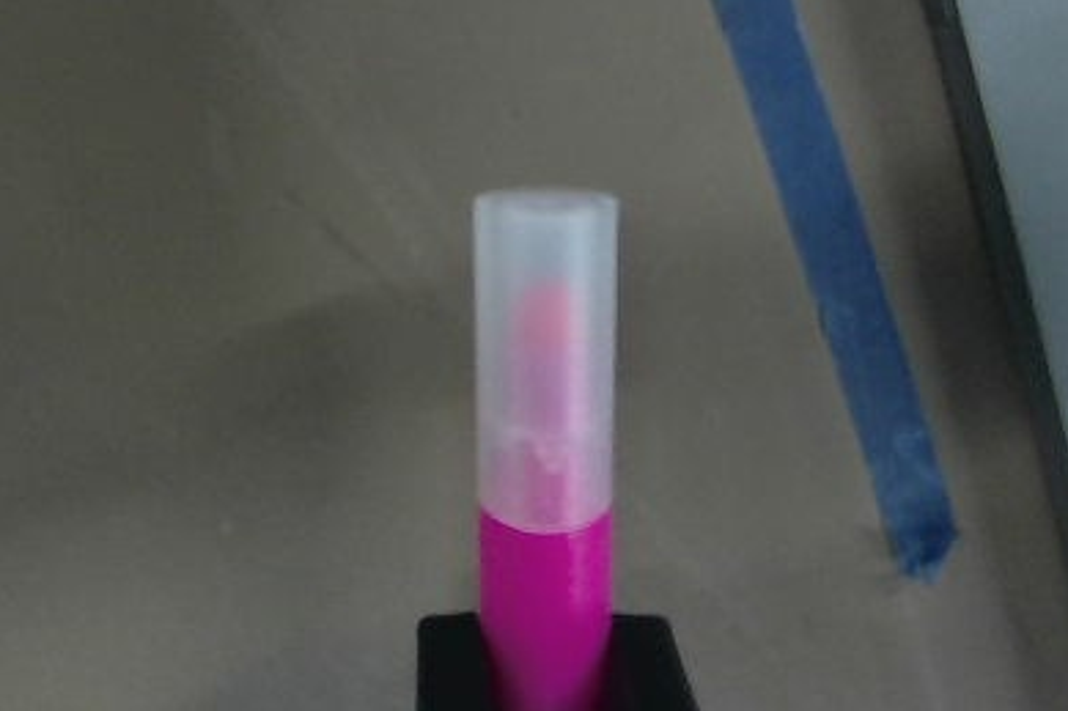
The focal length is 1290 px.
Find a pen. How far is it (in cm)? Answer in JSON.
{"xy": [542, 245], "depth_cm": 13.9}
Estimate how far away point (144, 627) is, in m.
0.18
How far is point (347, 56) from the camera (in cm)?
16.2
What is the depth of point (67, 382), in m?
0.17
